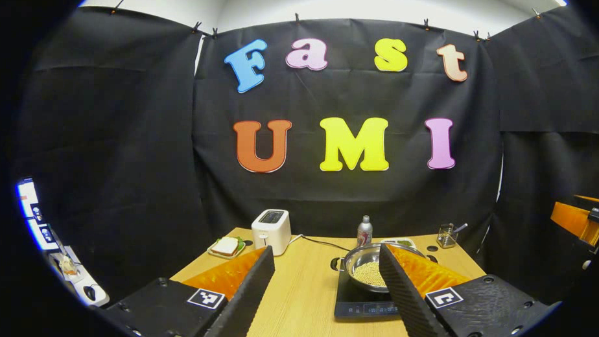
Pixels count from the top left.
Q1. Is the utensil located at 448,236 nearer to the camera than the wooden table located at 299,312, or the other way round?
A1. the wooden table

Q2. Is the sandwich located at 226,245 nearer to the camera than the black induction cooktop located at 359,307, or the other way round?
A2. the black induction cooktop

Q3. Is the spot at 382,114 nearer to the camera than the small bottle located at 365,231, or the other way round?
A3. the small bottle located at 365,231

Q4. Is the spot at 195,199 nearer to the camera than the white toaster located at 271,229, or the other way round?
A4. the white toaster located at 271,229

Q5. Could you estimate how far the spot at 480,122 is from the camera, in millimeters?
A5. 728mm

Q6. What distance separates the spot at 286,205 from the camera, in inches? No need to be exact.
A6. 40in

